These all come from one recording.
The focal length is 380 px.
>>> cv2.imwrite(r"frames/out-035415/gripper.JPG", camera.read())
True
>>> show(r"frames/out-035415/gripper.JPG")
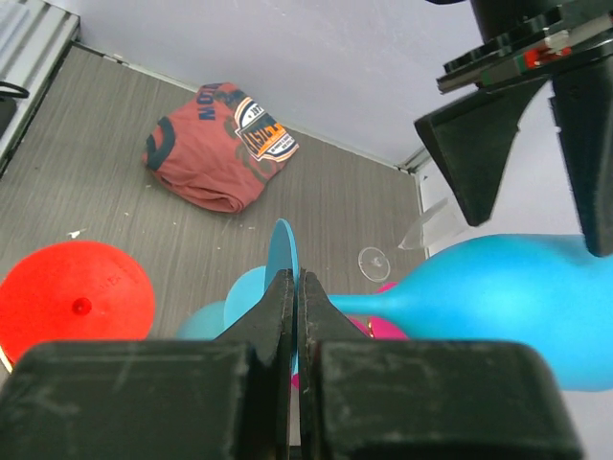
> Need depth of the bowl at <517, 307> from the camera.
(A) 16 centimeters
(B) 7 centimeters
(A)
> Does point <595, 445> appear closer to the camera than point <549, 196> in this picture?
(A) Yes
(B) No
(A)
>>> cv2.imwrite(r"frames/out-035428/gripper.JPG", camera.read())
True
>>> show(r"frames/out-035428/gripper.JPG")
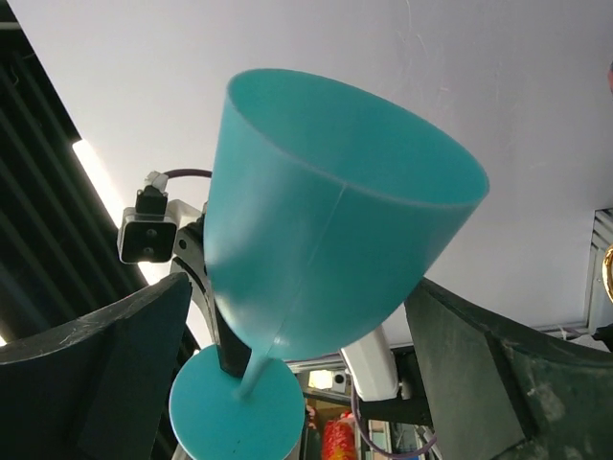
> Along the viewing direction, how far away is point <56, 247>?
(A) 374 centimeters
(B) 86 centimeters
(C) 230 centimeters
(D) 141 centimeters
(C)
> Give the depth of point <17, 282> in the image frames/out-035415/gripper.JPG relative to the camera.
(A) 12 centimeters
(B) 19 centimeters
(B)
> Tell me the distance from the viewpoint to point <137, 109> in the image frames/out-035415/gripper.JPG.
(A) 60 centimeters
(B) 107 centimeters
(A)
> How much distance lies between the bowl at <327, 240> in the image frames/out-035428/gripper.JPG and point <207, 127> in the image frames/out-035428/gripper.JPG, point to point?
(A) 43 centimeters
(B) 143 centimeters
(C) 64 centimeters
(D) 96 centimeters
(C)
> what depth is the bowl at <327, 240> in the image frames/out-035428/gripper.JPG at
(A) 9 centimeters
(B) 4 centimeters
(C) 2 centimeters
(A)
